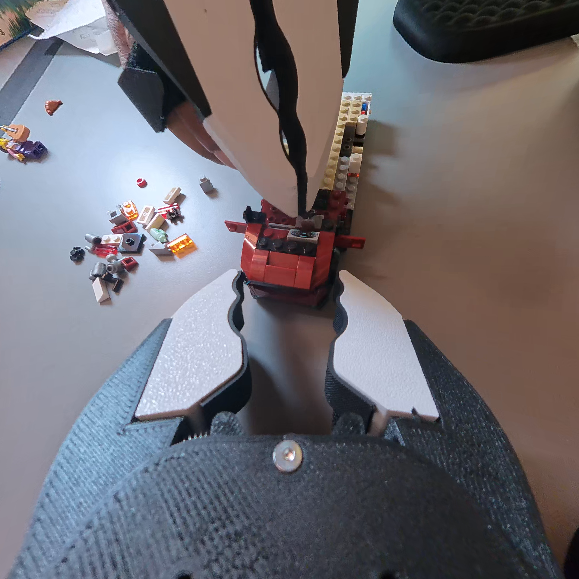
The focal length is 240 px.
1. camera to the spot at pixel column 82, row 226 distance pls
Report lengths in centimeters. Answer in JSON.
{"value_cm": 19.9}
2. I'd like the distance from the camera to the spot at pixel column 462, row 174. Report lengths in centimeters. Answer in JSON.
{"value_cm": 17.8}
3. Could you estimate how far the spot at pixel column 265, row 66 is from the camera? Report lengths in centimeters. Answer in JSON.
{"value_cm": 11.2}
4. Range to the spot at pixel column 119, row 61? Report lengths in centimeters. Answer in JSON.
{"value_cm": 29.1}
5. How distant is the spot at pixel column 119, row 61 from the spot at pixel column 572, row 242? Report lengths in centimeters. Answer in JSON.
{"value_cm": 47.3}
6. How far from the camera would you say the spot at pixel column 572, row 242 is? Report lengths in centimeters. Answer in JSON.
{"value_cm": 15.0}
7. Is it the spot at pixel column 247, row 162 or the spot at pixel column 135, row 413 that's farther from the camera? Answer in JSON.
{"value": "spot at pixel column 247, row 162"}
